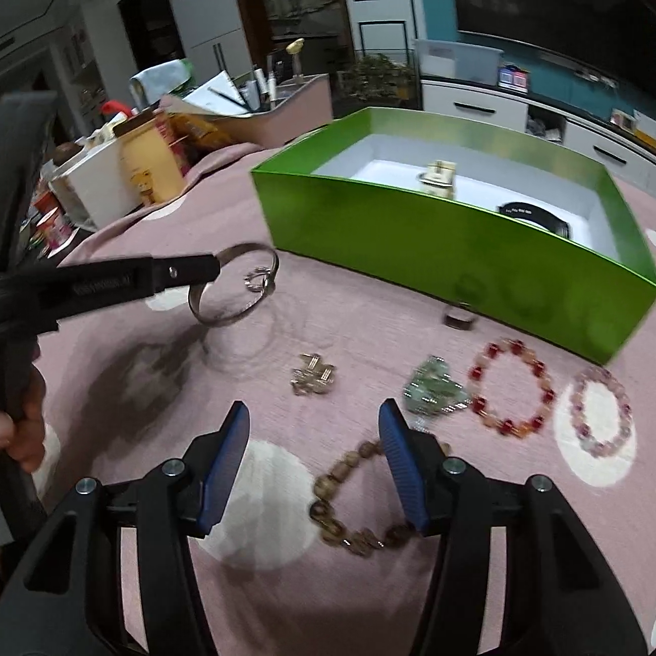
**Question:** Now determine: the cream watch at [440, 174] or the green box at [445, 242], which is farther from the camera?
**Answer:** The cream watch

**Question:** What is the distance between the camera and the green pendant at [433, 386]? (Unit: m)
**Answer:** Approx. 0.15m

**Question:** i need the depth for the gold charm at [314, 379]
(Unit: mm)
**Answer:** Approx. 172mm

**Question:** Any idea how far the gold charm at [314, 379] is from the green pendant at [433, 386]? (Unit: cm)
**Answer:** Approx. 6cm

